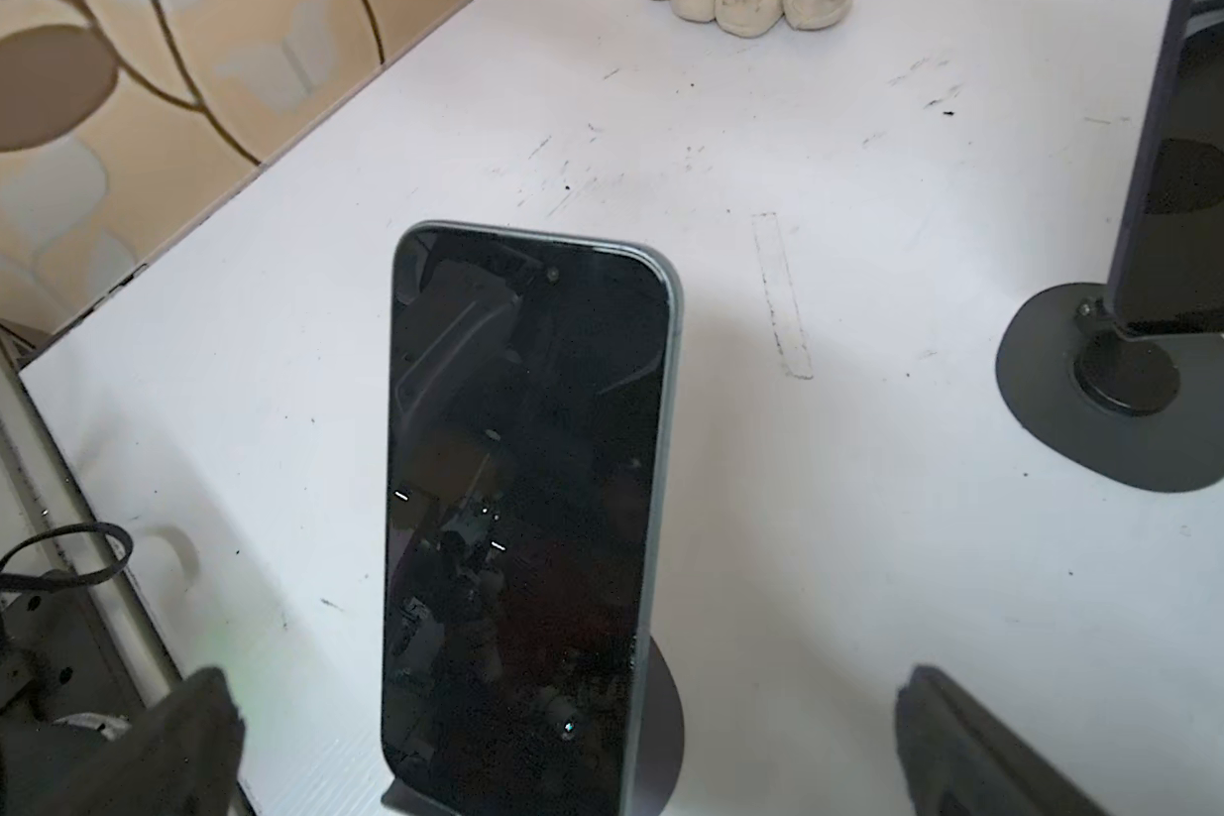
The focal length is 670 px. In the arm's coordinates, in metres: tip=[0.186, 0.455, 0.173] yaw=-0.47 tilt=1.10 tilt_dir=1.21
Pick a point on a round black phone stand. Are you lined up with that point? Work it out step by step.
Round black phone stand: pixel (670, 735)
Where the gripper would land if it went straight down: (633, 766)
Offset right in the image ~ 0.003 m
Offset up in the image ~ 0.015 m
Image right, in the arm's axes = (cos(yaw), sin(yaw)) = (cos(-0.47), sin(-0.47)) = (0.892, -0.453)
Image up, in the arm's axes = (-sin(yaw), cos(yaw)) = (0.453, 0.892)
Move = offset right * image right + offset up * image up = 0.003 * (0.892, -0.453) + 0.015 * (0.453, 0.892) = (0.009, 0.012) m
Target = tip + move = (0.186, 0.455) + (0.009, 0.012) = (0.195, 0.467) m
Distance to move = sqrt(0.009**2 + 0.012**2) = 0.015 m
Lined up (within 0.02 m)? 0.015 < 0.02, so yes
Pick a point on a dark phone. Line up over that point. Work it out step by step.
Dark phone: pixel (520, 531)
Where the gripper would land if it went straight down: (633, 766)
Offset right in the image ~ -0.020 m
Offset up in the image ~ 0.042 m
Image right, in the arm's axes = (cos(yaw), sin(yaw)) = (cos(-0.47), sin(-0.47)) = (0.892, -0.453)
Image up, in the arm's axes = (-sin(yaw), cos(yaw)) = (0.453, 0.892)
Move = offset right * image right + offset up * image up = -0.020 * (0.892, -0.453) + 0.042 * (0.453, 0.892) = (0.001, 0.047) m
Target = tip + move = (0.186, 0.455) + (0.001, 0.047) = (0.187, 0.502) m
Distance to move = sqrt(0.001**2 + 0.047**2) = 0.047 m
Lined up to begin with (within 0.02 m)? 0.047 >= 0.02, so no
